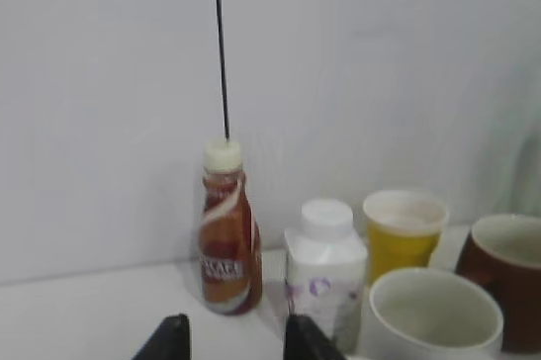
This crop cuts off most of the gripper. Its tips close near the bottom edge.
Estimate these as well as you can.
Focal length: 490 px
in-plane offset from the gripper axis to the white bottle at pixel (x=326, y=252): Right by 7.2 cm, down by 7.9 cm.
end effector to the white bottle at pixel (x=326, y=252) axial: 22.7 cm.
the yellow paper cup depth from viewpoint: 44.8 cm.
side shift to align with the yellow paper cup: Right by 16.2 cm.
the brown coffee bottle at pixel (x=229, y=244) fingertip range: 29.2 cm.
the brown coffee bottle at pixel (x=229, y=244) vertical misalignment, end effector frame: Down by 9.5 cm.
